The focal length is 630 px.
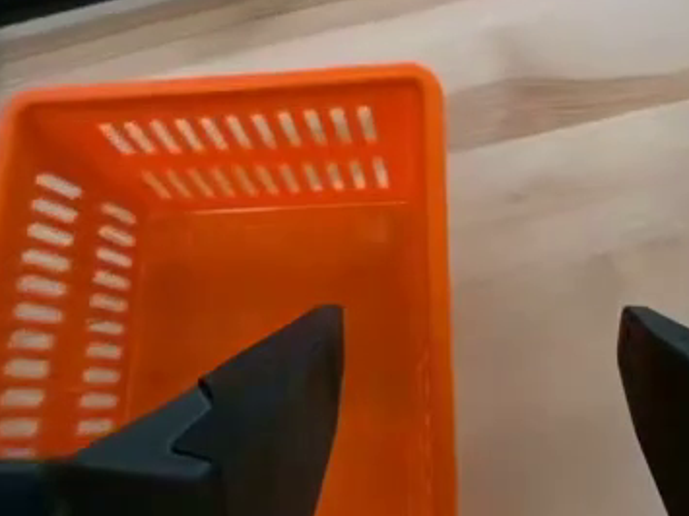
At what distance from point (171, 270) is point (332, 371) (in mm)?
128

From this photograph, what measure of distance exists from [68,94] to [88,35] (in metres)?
0.096

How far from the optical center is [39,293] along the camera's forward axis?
0.176 meters

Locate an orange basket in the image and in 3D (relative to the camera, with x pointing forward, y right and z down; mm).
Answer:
(208, 293), at (208, -42, 11)

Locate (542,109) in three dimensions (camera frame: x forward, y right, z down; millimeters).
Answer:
(201, 66, -50)

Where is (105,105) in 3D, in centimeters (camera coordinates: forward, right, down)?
(16.6, -5.9, -3.9)

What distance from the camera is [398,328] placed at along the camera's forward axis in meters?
0.191

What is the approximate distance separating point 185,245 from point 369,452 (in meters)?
0.089

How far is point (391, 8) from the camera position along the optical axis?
0.733ft

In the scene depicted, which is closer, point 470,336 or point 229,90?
point 229,90

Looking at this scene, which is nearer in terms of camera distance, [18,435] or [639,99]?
[18,435]

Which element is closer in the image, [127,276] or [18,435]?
[18,435]

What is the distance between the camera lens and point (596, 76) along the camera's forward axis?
200 millimetres

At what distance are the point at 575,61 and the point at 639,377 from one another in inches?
5.69

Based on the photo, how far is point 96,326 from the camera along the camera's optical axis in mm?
196

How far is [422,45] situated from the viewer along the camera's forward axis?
0.217 m

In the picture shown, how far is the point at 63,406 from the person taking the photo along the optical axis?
0.181m

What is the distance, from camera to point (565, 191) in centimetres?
19.3
